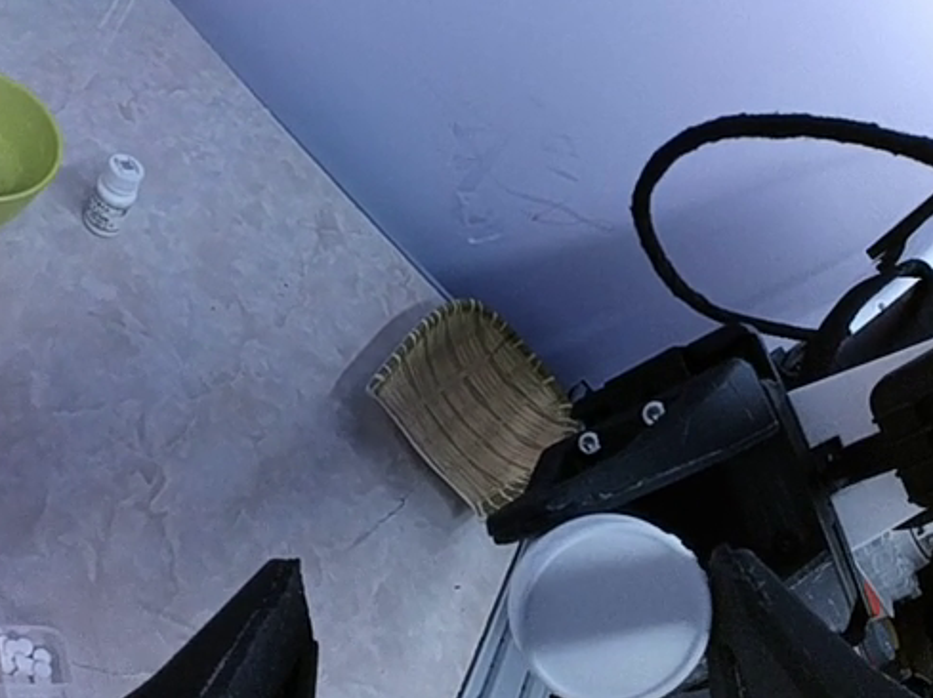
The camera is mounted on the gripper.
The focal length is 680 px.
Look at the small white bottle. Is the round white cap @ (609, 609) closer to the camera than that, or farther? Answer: Closer
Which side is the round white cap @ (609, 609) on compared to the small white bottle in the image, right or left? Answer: Right
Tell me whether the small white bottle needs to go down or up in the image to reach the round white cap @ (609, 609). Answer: Down
